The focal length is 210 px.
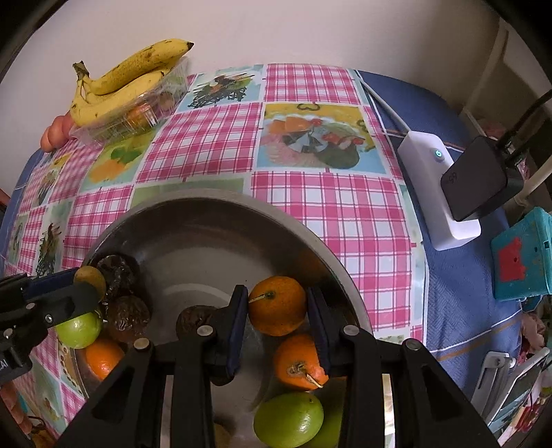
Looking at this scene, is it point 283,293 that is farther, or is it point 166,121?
point 166,121

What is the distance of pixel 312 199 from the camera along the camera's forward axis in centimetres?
15.3

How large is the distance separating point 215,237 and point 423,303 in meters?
0.163

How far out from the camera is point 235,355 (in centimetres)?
7.1

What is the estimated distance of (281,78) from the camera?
0.761 ft

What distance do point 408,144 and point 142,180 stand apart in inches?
10.28

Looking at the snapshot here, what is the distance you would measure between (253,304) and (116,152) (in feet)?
0.859

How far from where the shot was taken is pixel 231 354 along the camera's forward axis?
6.7cm

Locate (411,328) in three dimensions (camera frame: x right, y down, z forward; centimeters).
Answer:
(10.0, 6.7, 12.1)

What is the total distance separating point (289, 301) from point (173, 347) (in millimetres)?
65

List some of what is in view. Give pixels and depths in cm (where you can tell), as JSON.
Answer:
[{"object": "blue cover", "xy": [459, 283]}, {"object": "white box", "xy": [435, 179], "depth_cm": 13.6}, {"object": "steel bowl", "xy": [214, 207], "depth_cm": 13.3}, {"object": "pink checked cloth", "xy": [331, 193], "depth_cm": 15.4}, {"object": "teal box", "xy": [521, 255]}]

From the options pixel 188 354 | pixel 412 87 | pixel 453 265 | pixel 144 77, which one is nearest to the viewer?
pixel 188 354

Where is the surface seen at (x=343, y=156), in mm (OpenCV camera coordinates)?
(59, -69, 168)

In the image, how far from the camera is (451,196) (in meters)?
0.121

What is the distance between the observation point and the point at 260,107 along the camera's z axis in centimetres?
21.1

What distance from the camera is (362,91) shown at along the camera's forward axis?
0.217m

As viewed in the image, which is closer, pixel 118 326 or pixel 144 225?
pixel 118 326

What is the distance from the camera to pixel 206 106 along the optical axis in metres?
0.223
